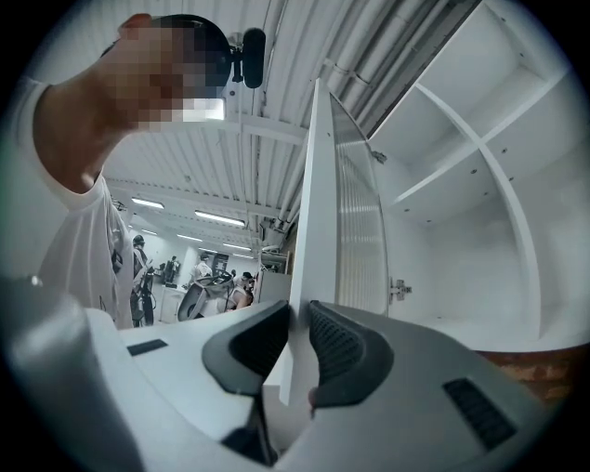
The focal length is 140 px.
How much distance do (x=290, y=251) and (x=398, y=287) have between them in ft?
8.935

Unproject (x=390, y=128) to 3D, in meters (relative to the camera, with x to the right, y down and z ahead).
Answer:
(0.344, -0.388, 0.371)

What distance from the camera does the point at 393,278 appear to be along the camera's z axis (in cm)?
28.2

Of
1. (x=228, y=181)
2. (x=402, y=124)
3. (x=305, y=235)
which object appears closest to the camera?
(x=305, y=235)

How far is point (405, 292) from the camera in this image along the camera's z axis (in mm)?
280

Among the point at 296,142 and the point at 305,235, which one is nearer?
the point at 305,235

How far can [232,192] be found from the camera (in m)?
2.643

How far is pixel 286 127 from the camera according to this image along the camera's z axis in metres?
1.256

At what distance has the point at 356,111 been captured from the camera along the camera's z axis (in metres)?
0.799

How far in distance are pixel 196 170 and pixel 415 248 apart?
2.949 m

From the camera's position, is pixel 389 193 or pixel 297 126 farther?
pixel 297 126

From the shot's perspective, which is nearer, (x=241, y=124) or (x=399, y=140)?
(x=399, y=140)

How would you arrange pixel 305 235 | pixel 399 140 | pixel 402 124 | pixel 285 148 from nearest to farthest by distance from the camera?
1. pixel 305 235
2. pixel 402 124
3. pixel 399 140
4. pixel 285 148

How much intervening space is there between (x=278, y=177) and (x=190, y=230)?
3306 mm

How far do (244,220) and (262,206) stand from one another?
0.746 m

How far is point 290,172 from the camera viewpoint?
199.9cm

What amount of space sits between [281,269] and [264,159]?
2190mm

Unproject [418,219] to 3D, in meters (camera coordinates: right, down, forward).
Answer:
(0.387, -0.050, 0.353)

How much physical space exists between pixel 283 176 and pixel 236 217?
6.238 ft

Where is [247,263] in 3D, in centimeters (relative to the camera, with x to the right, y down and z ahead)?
(-146.3, 84.8, 418.5)

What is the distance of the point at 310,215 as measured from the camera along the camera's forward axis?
0.123m

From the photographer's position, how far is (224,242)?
3.841 meters

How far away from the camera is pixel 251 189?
248.2 centimetres
